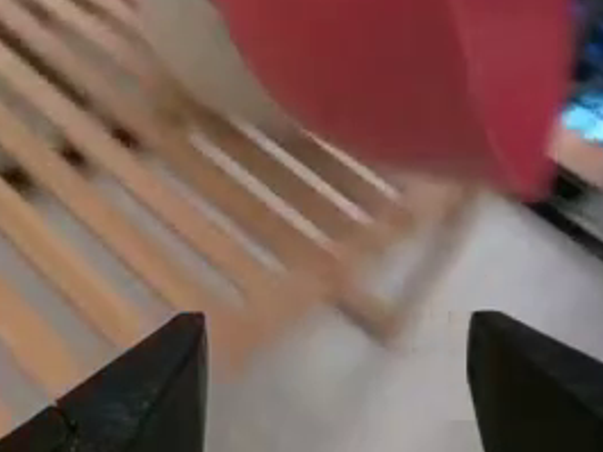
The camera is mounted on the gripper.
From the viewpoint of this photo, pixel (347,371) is 0.504 metres away.
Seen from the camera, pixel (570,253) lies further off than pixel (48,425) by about 0.613 metres.
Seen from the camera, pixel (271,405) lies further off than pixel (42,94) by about 0.136 metres.
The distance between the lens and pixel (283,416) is 0.460 metres.
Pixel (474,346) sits 0.105 metres from the camera.
